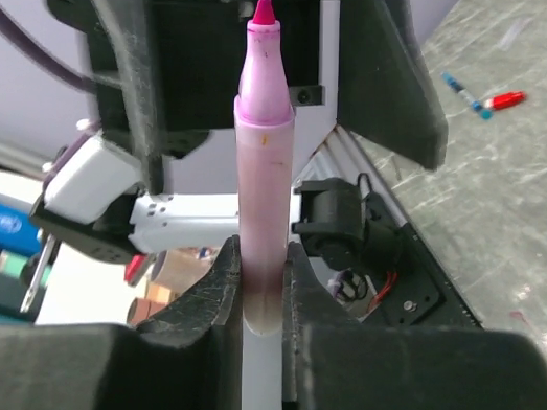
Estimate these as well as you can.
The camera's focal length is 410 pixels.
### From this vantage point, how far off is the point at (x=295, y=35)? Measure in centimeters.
about 18.0 cm

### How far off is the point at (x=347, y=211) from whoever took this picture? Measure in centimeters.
about 43.9 cm

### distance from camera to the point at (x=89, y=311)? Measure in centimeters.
about 210.1 cm

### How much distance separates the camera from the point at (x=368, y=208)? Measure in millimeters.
about 568 mm

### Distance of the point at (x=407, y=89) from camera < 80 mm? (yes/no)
no

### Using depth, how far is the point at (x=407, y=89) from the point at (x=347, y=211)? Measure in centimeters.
about 32.2 cm

